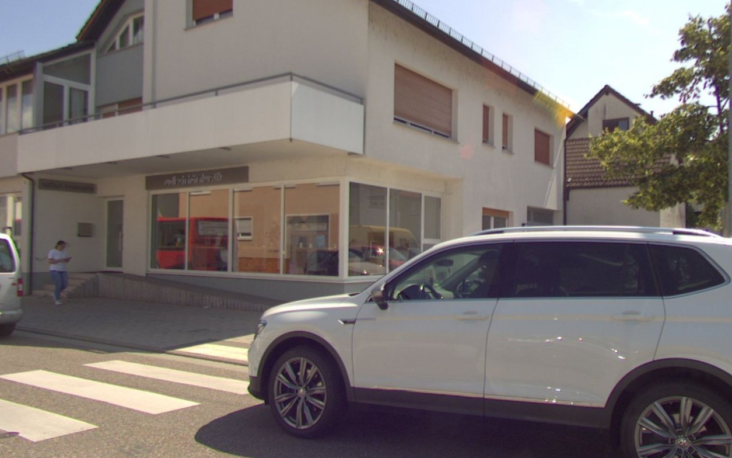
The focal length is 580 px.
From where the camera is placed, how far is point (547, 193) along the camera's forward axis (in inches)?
849

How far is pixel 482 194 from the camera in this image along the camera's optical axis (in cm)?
1737

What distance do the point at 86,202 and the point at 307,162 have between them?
9.27 metres

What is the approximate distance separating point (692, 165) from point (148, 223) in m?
14.8

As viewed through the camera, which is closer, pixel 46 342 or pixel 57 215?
pixel 46 342

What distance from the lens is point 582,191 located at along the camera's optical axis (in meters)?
22.7

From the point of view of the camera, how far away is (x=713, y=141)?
750 centimetres

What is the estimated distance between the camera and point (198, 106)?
12.9m

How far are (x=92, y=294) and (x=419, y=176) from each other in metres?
9.87

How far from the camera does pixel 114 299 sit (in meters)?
16.9

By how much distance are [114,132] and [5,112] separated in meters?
7.35

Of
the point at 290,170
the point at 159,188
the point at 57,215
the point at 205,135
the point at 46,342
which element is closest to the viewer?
the point at 46,342

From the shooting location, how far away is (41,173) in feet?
59.6

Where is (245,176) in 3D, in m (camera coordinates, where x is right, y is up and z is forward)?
(-3.07, 1.31, 15.31)

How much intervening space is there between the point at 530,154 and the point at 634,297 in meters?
17.5

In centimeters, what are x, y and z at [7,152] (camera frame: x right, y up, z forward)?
(-1060, 220, 1840)

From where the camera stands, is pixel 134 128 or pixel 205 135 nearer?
pixel 205 135

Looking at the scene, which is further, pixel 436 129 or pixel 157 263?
pixel 157 263

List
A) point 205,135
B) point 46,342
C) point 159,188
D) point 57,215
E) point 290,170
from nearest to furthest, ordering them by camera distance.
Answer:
point 46,342
point 205,135
point 290,170
point 159,188
point 57,215

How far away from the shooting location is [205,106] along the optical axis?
12772 mm

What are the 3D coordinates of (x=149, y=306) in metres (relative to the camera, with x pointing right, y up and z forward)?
(-5.36, -1.89, 15.05)

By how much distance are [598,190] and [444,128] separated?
9503 mm

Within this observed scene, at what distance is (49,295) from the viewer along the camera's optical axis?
1611 centimetres
